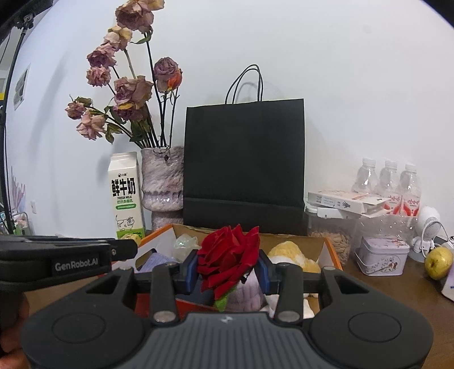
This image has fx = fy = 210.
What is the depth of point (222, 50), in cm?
45.8
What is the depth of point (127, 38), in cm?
32.6
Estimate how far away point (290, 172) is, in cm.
36.7
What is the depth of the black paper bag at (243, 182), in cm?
42.0
